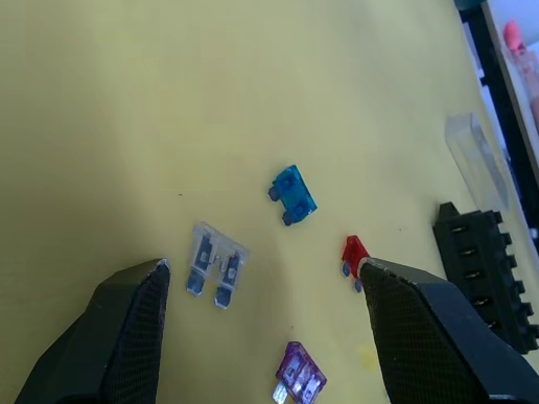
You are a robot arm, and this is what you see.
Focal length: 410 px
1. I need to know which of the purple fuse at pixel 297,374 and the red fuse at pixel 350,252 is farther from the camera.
The red fuse.
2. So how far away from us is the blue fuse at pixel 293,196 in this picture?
5.4 inches.
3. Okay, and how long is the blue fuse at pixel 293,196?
0.7 inches.
